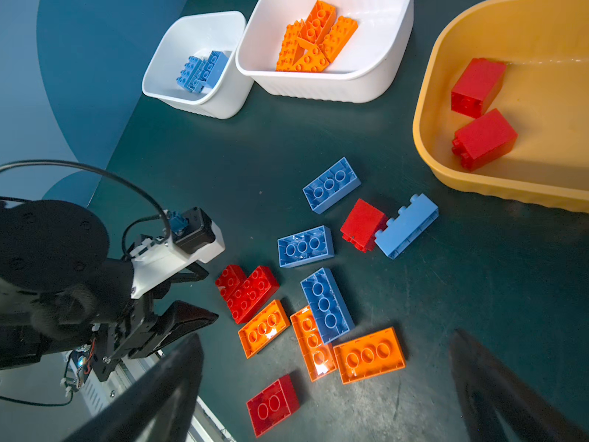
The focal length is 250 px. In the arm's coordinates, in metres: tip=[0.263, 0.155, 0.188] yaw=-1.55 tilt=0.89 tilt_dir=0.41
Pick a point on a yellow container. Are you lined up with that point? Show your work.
Yellow container: pixel (584, 98)
Going straight down, the gripper lands at: (392, 325)
Error right in the image ≈ 0.191 m
Error up in the image ≈ 0.188 m
Image right, in the arm's axes = (cos(yaw), sin(yaw)) = (cos(-1.55), sin(-1.55)) = (0.021, -1.000)
Image up, in the arm's axes = (-sin(yaw), cos(yaw)) = (1.000, 0.021)
Move = error right × image right + error up × image up = 0.191 × (0.021, -1.000) + 0.188 × (1.000, 0.021) = (0.192, -0.187) m
New position = tip + move = (0.263, 0.155) + (0.192, -0.187) = (0.455, -0.032) m
Length of the move = √(0.192² + (-0.187)²) = 0.268 m
Lined up (within 0.02 m)? 0.268 ≥ 0.02, so no
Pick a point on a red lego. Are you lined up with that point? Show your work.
Red lego: pixel (366, 220)
Going straight down, the gripper lands at: (392, 325)
Error right in the image ≈ -0.014 m
Error up in the image ≈ 0.097 m
Image right, in the arm's axes = (cos(yaw), sin(yaw)) = (cos(-1.55), sin(-1.55)) = (0.021, -1.000)
Image up, in the arm's axes = (-sin(yaw), cos(yaw)) = (1.000, 0.021)
Move = error right × image right + error up × image up = -0.014 × (0.021, -1.000) + 0.097 × (1.000, 0.021) = (0.097, 0.016) m
New position = tip + move = (0.263, 0.155) + (0.097, 0.016) = (0.360, 0.171) m
Length of the move = √(0.097² + 0.016²) = 0.098 m
Lined up (within 0.02 m)? 0.098 ≥ 0.02, so no
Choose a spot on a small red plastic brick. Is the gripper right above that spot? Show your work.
Small red plastic brick: pixel (479, 85)
Going straight down, the gripper lands at: (392, 325)
Error right in the image ≈ 0.107 m
Error up in the image ≈ 0.211 m
Image right, in the arm's axes = (cos(yaw), sin(yaw)) = (cos(-1.55), sin(-1.55)) = (0.021, -1.000)
Image up, in the arm's axes = (-sin(yaw), cos(yaw)) = (1.000, 0.021)
Move = error right × image right + error up × image up = 0.107 × (0.021, -1.000) + 0.211 × (1.000, 0.021) = (0.213, -0.103) m
New position = tip + move = (0.263, 0.155) + (0.213, -0.103) = (0.476, 0.052) m
Length of the move = √(0.213² + (-0.103)²) = 0.237 m
Lined up (within 0.02 m)? 0.237 ≥ 0.02, so no
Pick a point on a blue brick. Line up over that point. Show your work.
Blue brick: pixel (418, 215)
Going straight down, the gripper lands at: (392, 325)
Error right in the image ≈ 0.036 m
Error up in the image ≈ 0.094 m
Image right, in the arm's axes = (cos(yaw), sin(yaw)) = (cos(-1.55), sin(-1.55)) = (0.021, -1.000)
Image up, in the arm's axes = (-sin(yaw), cos(yaw)) = (1.000, 0.021)
Move = error right × image right + error up × image up = 0.036 × (0.021, -1.000) + 0.094 × (1.000, 0.021) = (0.095, -0.034) m
New position = tip + move = (0.263, 0.155) + (0.095, -0.034) = (0.358, 0.121) m
Length of the move = √(0.095² + (-0.034)²) = 0.101 m
Lined up to begin with (within 0.02 m)? 0.101 ≥ 0.02, so no
